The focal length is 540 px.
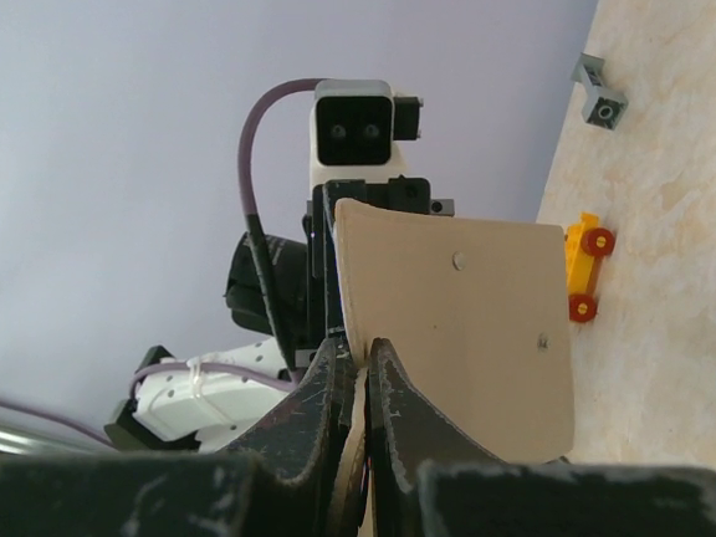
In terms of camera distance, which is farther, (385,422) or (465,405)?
(465,405)

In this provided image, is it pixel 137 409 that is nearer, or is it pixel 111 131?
pixel 137 409

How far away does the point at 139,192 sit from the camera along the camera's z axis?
0.794m

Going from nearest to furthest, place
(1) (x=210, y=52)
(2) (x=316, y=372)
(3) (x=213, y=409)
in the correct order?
(2) (x=316, y=372)
(3) (x=213, y=409)
(1) (x=210, y=52)

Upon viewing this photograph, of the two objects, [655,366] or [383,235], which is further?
[655,366]

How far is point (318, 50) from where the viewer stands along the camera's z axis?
2.539ft

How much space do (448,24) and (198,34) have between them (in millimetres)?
357

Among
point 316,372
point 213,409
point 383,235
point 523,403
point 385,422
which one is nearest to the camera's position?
point 385,422

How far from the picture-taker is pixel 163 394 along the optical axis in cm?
47.6

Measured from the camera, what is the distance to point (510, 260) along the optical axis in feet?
0.677

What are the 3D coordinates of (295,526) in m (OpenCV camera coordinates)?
(-0.006, 0.023, 0.048)

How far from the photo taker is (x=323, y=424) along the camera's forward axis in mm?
86

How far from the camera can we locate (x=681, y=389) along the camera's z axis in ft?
1.120

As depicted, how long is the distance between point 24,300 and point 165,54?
419 millimetres

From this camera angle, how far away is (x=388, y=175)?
0.306 m

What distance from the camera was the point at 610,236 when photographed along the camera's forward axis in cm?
49.1

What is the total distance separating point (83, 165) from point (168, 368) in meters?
0.439

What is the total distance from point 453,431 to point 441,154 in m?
0.737

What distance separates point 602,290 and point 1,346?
837 mm

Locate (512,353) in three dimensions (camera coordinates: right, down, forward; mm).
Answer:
(59, 32, 201)

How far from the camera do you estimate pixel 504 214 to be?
0.794 metres

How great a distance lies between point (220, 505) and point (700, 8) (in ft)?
1.839

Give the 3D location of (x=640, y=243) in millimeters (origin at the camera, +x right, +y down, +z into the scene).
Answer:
(238, -21, 441)
